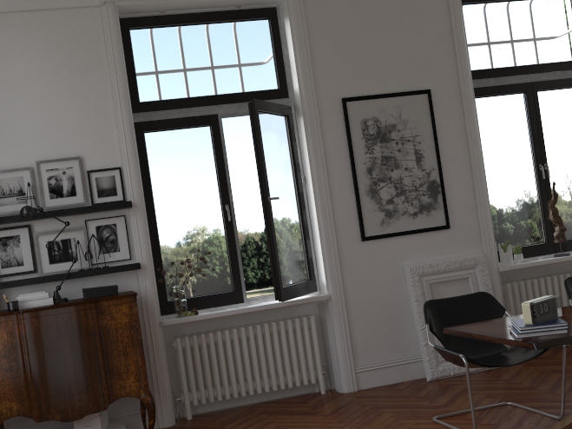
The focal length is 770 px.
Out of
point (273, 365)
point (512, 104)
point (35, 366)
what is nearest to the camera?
point (35, 366)

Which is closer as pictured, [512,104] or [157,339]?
[157,339]

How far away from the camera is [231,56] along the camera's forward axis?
7.17 metres

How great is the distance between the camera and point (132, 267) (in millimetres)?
6349

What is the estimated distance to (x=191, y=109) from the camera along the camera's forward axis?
7.02 metres

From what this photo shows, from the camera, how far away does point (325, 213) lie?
275 inches

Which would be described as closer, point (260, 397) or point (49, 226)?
point (49, 226)

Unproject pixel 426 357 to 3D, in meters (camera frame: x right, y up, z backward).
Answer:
(1.27, -1.29, -7.01)

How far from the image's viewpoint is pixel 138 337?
5.87 meters

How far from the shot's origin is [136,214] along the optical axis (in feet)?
21.4

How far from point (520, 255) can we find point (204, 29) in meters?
3.74

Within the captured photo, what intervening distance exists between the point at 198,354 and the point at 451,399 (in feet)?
7.16

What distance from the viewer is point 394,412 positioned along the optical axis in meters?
6.03

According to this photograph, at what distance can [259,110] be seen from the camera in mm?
6679

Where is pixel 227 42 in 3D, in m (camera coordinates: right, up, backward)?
(-0.54, 1.59, -7.17)

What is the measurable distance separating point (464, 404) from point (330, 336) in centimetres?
148

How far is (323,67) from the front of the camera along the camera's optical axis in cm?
710

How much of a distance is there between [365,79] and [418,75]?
1.75 feet

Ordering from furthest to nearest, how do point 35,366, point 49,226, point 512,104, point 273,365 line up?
point 512,104, point 273,365, point 49,226, point 35,366

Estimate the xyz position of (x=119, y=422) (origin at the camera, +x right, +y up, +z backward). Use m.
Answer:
(-1.36, -1.70, -6.19)

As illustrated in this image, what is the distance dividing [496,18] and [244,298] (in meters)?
3.82

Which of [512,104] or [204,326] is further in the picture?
[512,104]

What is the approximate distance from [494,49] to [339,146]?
6.78 ft
